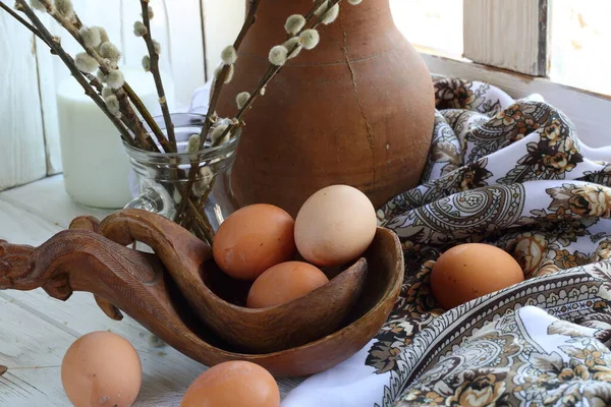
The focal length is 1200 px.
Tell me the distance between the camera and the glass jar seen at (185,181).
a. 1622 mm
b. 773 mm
b
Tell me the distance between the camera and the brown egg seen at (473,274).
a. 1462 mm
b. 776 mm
b
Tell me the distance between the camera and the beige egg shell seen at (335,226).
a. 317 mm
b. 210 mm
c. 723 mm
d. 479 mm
c
